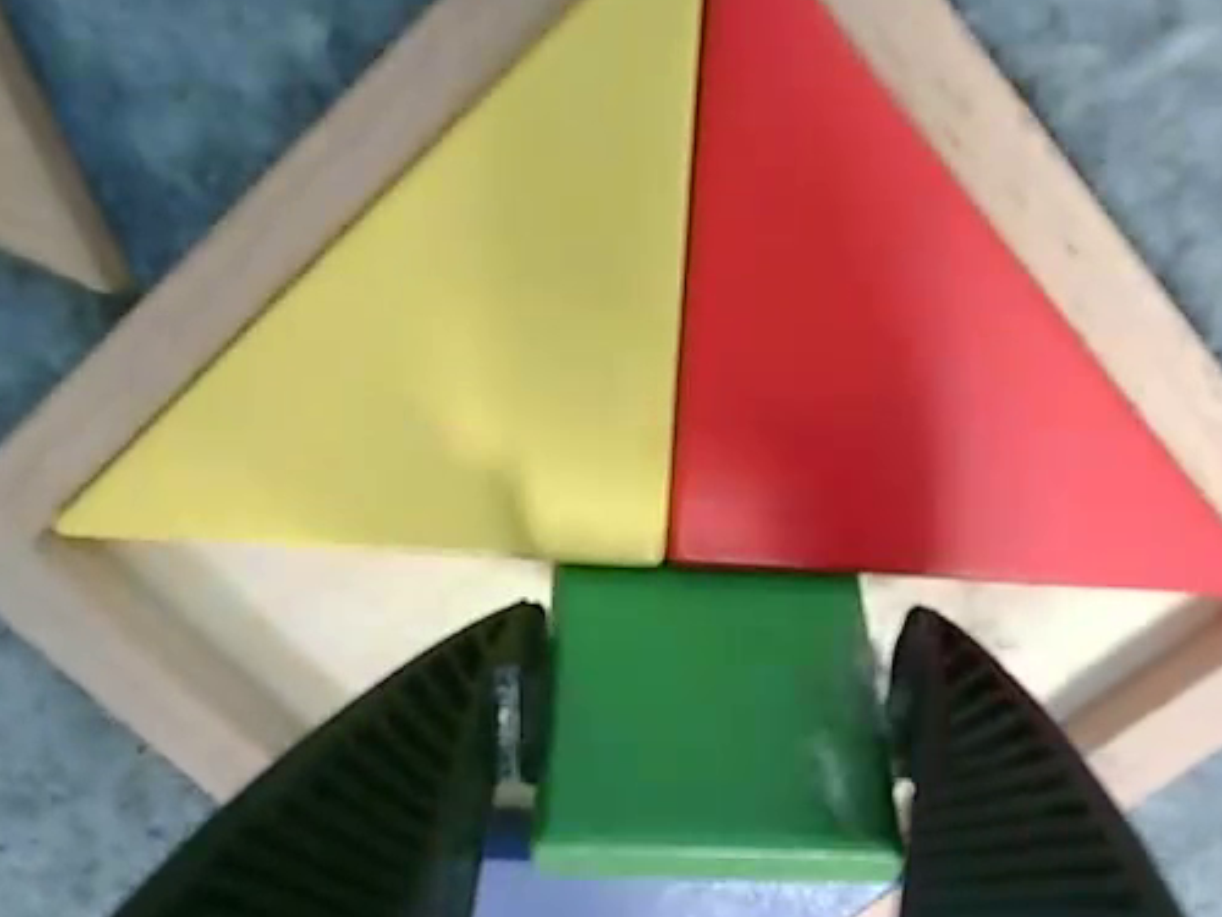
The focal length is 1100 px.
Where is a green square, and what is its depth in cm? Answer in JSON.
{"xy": [714, 747], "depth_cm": 10.7}
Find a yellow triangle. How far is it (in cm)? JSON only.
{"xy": [460, 382], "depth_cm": 11.8}
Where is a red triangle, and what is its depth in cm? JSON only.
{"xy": [895, 407], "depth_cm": 11.8}
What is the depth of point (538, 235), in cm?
11.3
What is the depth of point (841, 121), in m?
0.108
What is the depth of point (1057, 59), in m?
0.115
